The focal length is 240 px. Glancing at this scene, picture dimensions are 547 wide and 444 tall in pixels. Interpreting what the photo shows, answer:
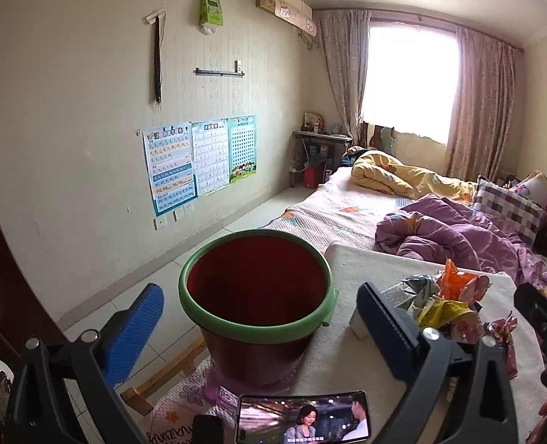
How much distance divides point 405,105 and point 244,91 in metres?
1.911

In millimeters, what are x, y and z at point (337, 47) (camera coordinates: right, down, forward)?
(827, -2142, 2281)

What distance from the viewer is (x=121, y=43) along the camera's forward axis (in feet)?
2.700

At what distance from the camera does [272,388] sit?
397mm

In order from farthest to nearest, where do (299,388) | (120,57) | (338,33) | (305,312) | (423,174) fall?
(338,33)
(423,174)
(120,57)
(305,312)
(299,388)

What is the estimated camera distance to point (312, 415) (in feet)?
0.672

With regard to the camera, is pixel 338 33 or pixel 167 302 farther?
pixel 338 33

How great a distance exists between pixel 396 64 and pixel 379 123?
0.818 m

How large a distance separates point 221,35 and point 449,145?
261.4 cm

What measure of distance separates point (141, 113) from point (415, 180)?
80.68 inches

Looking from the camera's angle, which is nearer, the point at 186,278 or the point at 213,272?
the point at 186,278

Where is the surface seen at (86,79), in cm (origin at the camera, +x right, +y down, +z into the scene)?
(-93.9, -72.7, 76.1)

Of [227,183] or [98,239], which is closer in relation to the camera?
[98,239]

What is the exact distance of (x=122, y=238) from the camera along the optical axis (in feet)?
4.144

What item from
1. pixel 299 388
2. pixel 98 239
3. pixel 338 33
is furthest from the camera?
pixel 338 33

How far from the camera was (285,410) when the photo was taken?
212mm

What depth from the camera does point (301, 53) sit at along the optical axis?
2.436m

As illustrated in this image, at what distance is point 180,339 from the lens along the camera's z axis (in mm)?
1093

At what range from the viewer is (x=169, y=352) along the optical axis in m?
1.006

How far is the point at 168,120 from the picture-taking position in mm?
1315

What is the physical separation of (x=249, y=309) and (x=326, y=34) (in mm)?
3182

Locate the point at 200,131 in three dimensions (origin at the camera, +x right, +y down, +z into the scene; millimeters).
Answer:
(-521, -653, 1576)

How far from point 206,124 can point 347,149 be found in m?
1.743
